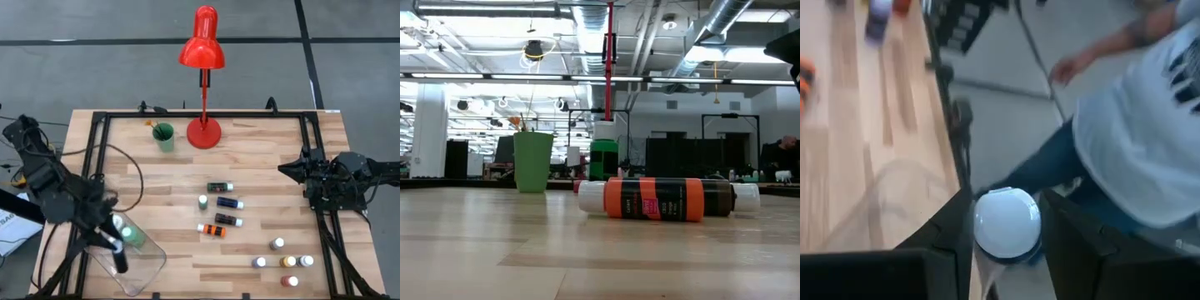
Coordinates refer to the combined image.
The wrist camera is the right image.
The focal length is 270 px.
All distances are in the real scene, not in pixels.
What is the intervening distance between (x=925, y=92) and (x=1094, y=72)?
9.310 ft

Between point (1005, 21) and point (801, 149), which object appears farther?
point (1005, 21)

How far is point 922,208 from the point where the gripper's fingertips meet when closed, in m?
0.312

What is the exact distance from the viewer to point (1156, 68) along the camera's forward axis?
0.593 meters

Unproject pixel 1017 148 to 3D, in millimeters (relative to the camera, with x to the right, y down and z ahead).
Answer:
(110, -8, 1784)

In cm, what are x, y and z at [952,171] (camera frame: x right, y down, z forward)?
(-8.0, 3.5, 44.8)

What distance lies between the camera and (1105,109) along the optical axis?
2.320 ft

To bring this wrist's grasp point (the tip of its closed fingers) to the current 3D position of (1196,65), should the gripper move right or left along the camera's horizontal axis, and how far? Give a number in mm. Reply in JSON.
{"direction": "right", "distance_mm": 378}

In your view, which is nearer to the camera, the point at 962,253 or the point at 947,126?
the point at 962,253

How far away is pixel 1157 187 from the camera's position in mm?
637

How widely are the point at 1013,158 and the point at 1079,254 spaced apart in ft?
5.421

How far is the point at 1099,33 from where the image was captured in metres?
3.604

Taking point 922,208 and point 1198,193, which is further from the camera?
point 1198,193

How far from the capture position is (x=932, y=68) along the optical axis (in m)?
0.534

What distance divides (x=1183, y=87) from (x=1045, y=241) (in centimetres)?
59.6

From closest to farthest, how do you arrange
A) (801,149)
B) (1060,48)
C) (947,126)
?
(801,149) → (947,126) → (1060,48)

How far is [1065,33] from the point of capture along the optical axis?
3092 millimetres

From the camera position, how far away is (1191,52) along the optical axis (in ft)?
1.795

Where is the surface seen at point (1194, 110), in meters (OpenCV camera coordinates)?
(0.387, -0.079, 0.547)

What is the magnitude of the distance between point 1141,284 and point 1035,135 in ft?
6.292

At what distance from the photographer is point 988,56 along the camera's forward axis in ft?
6.923

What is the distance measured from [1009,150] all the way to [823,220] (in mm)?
1458

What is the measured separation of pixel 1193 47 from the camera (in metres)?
0.547

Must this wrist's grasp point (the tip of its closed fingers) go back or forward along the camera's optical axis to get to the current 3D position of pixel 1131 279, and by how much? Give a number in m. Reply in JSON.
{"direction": "back", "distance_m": 0.055}

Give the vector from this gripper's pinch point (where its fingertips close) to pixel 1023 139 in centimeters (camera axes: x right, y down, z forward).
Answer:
(15.5, -9.1, 175.5)

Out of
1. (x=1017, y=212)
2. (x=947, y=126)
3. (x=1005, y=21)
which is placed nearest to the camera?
(x=1017, y=212)

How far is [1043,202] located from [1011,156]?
5.319 ft
